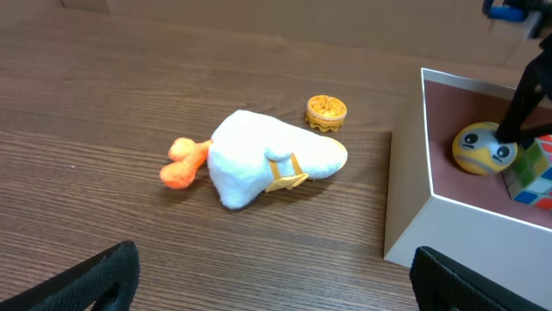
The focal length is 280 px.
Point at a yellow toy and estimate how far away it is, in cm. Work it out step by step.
Position in the image: (484, 155)
Opposite edges: (464, 129), (502, 169)
Apparent size = sqrt((502 - 464)^2 + (169 - 129)^2) = 55 px
True size: about 5.5 cm
Depth = focal length * true size / apparent size = 280 * 5.5 / 55 = 28.0 cm
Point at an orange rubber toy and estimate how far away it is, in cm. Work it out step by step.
Position in the image: (188, 154)
Opposite edges: (173, 188), (193, 142)
Apparent size = sqrt((193 - 173)^2 + (188 - 142)^2) = 50 px
True size: about 4.6 cm
Depth = focal length * true size / apparent size = 280 * 4.6 / 50 = 25.8 cm
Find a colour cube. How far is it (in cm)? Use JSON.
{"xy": [528, 175], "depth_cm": 28.7}
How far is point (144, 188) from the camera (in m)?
0.275
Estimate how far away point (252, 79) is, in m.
0.439
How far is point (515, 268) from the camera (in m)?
0.192
